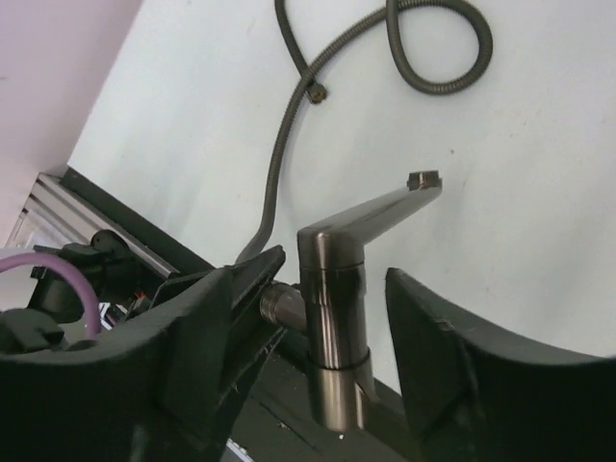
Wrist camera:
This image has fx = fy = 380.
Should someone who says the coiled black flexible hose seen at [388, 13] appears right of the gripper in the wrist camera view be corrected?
no

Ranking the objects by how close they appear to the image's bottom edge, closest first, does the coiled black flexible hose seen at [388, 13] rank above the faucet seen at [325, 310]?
no

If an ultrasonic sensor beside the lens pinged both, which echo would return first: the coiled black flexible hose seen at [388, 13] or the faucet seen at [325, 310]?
the faucet

